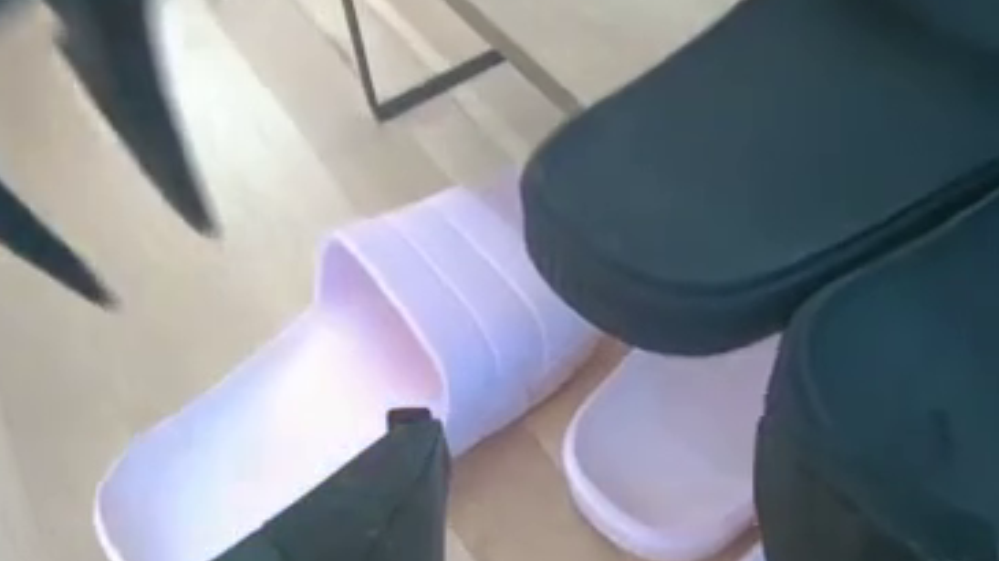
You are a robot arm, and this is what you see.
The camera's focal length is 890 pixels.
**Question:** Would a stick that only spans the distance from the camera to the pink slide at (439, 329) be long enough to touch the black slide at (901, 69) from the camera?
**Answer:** yes

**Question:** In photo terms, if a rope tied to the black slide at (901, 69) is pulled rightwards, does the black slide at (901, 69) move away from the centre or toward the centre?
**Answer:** away from the centre

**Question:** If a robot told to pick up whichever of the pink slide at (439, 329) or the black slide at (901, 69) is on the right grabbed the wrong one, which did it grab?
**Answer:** the pink slide

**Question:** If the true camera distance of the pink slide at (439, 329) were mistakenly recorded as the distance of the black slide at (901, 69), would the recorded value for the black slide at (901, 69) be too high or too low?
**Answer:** too high

